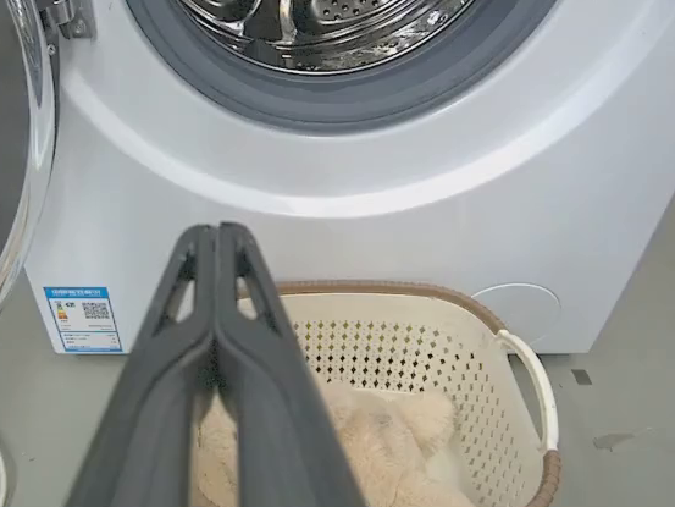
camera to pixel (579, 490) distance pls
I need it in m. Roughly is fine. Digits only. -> 0.64
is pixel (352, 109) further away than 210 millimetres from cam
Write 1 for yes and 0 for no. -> 1
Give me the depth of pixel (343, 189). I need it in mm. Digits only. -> 556
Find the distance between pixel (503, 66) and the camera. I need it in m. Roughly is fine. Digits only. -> 0.49
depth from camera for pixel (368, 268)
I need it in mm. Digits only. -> 604
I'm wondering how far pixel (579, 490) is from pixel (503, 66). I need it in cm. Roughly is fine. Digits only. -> 42
